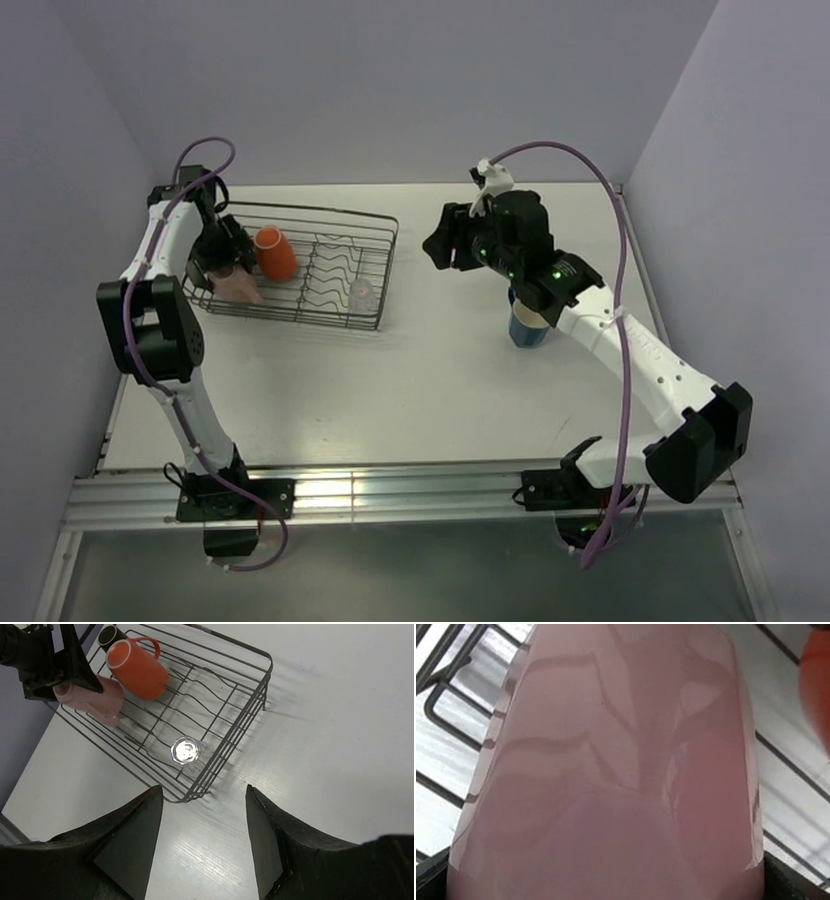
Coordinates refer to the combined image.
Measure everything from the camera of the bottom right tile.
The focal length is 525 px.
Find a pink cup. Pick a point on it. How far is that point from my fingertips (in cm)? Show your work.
Where the fingertips would meet: at (611, 858), depth ≈ 14.9 cm
Pink cup: at (608, 808), depth ≈ 11.0 cm
Ahead = object depth - fingertip depth = 11.0 - 14.9 = -3.9 cm
Right of the fingertips ≈ 0.1 cm
Down from the fingertips ≈ -1.5 cm
Total distance = √(ahead² + right² + down²) = √((-3.9)² + 0.1² + (-1.5)²) = 4.2 cm
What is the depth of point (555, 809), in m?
0.110
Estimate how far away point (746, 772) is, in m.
0.131
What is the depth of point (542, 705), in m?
0.124
